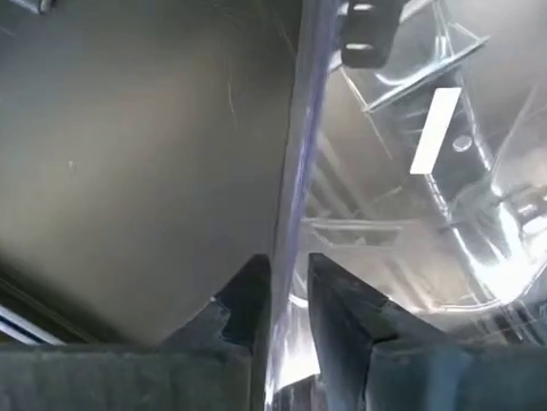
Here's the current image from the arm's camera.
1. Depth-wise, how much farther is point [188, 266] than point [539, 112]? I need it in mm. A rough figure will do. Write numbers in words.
Forty millimetres.
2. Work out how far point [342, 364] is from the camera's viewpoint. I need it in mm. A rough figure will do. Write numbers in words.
Seventy-six millimetres.
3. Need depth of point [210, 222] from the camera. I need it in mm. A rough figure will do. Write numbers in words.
One hundred eighty-seven millimetres.
